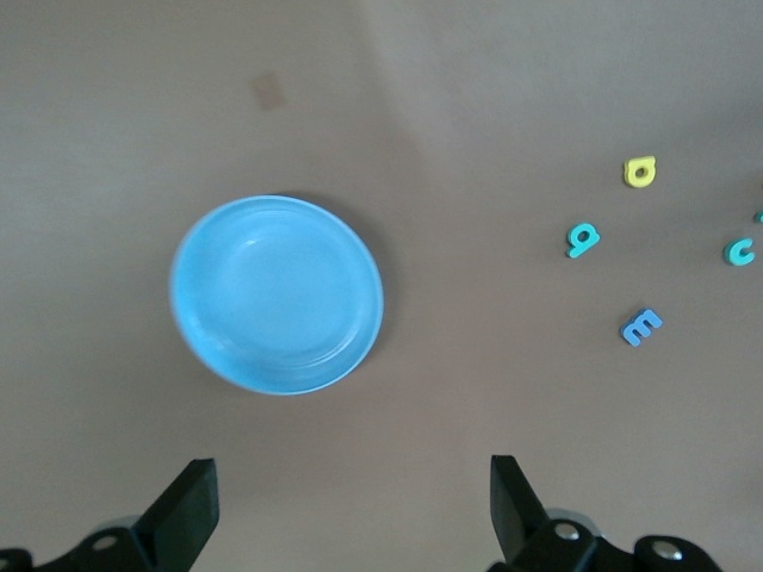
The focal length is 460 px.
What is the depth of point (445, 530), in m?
0.547
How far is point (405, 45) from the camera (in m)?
0.390
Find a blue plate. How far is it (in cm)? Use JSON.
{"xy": [277, 297], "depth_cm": 45.4}
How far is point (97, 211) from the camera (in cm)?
43.6
